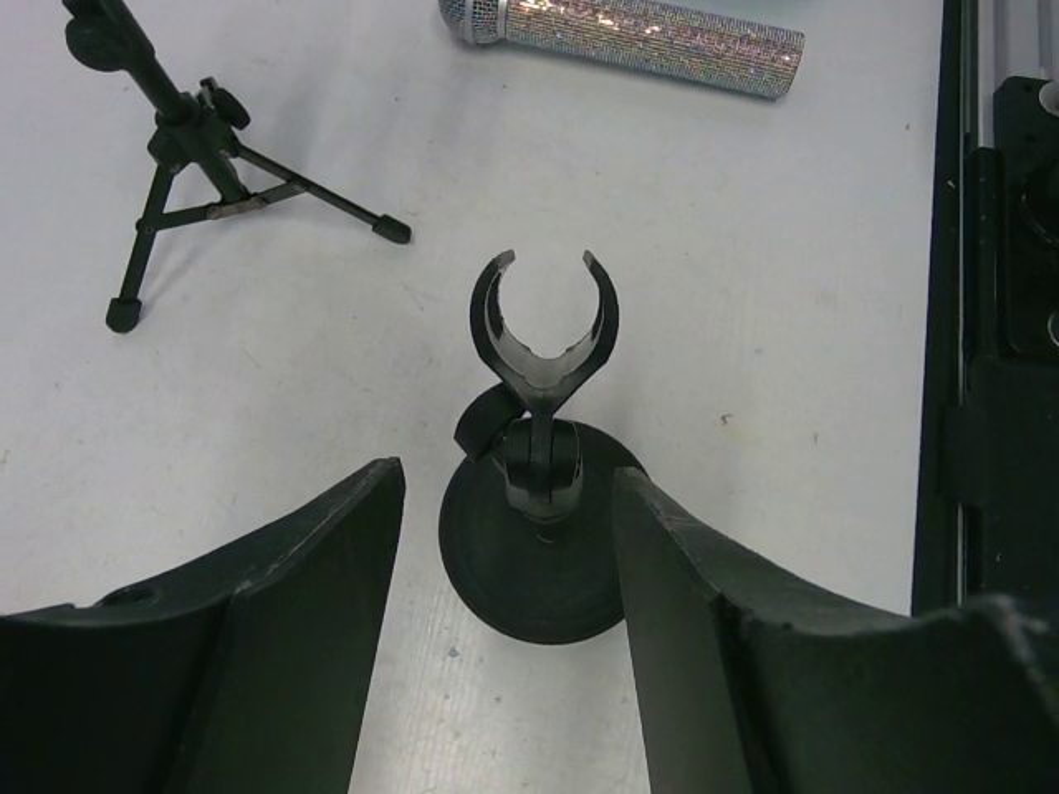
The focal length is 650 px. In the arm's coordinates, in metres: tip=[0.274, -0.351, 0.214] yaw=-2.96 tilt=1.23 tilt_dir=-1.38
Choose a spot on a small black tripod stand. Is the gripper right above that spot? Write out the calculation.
Small black tripod stand: at (108, 40)
Spot straight below the gripper: (510, 503)
Offset right in the picture ~ -0.166 m
Offset up in the picture ~ 0.187 m
Picture right, in the arm's axes = (cos(yaw), sin(yaw)) = (cos(-2.96), sin(-2.96)) = (-0.984, -0.181)
Picture up, in the arm's axes = (-sin(yaw), cos(yaw)) = (0.181, -0.984)
Move = offset right * picture right + offset up * picture up = -0.166 * (-0.984, -0.181) + 0.187 * (0.181, -0.984) = (0.197, -0.154) m
Goal = tip + move = (0.274, -0.351) + (0.197, -0.154) = (0.471, -0.505) m
Length of the move = sqrt(0.197**2 + (-0.154)**2) = 0.250 m
Lined up (within 0.02 m)? 0.250 >= 0.02, so no
